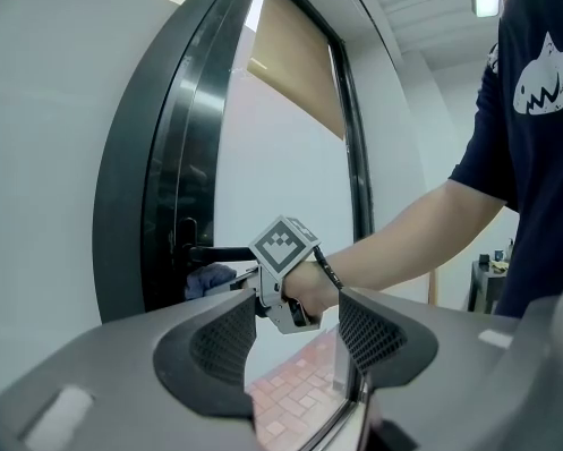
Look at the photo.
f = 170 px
(1) Okay, the spot at (423, 168) versus the spot at (145, 173): which one's closer to the camera?
Solution: The spot at (145, 173)
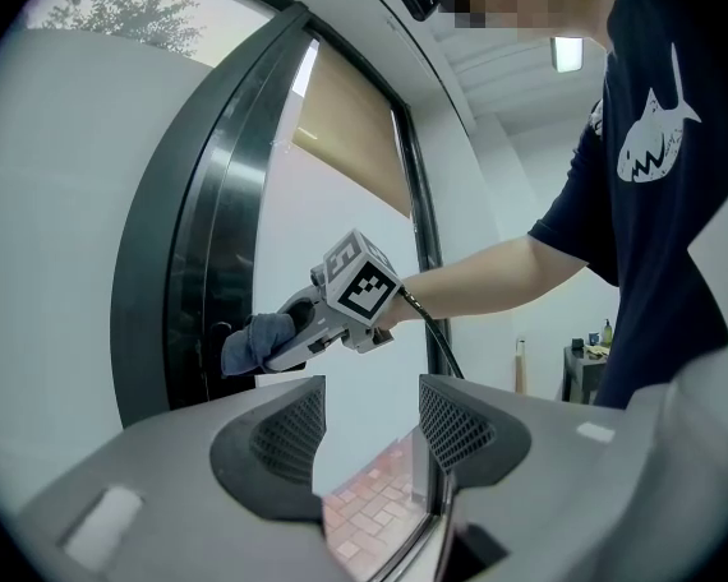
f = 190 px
(2) Okay, the spot at (231, 310) versus the spot at (383, 246): which one's closer to the camera?
Solution: The spot at (231, 310)
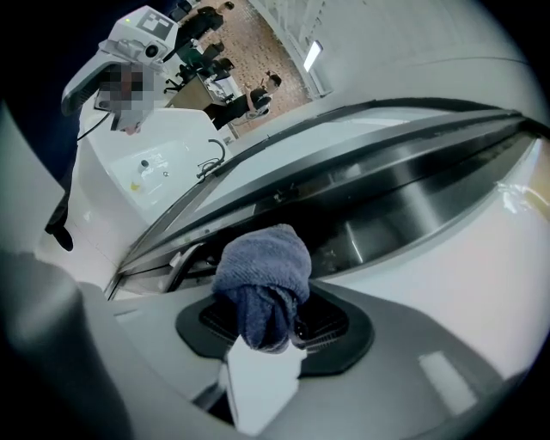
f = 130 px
(3) Okay, the spot at (339, 197) versus the spot at (312, 294): which one's closer to the camera?
Solution: The spot at (312, 294)
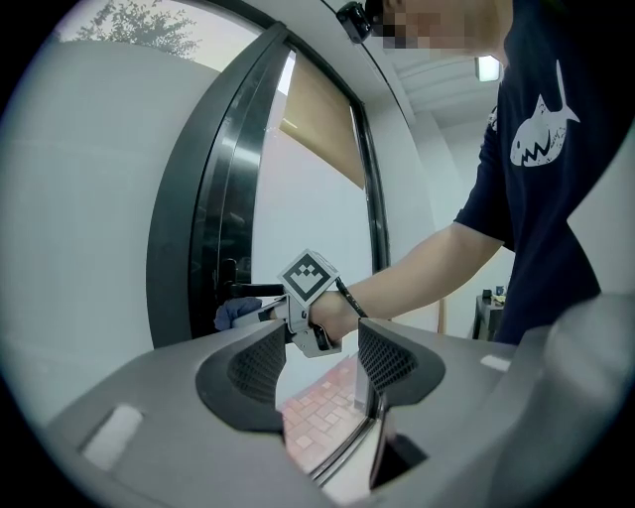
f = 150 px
(4) Okay, the spot at (441, 185) versus the spot at (405, 230): which one's closer to the camera?
Solution: The spot at (405, 230)
